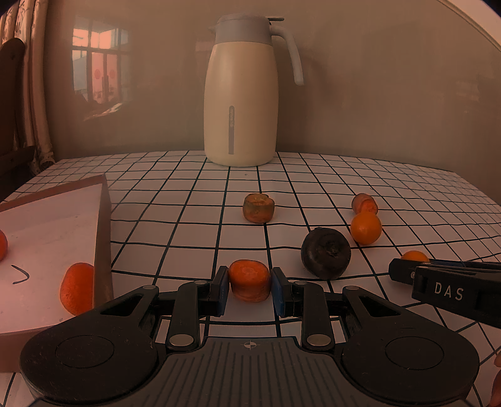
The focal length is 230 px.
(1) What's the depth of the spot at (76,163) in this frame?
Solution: 0.424 m
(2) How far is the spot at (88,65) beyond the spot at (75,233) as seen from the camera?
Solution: 0.168 m
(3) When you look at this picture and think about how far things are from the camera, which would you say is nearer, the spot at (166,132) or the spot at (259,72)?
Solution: the spot at (259,72)
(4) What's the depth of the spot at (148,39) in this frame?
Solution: 0.369 m
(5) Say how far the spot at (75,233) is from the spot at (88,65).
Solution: 0.471 m
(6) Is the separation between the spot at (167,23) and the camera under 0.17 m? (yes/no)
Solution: no
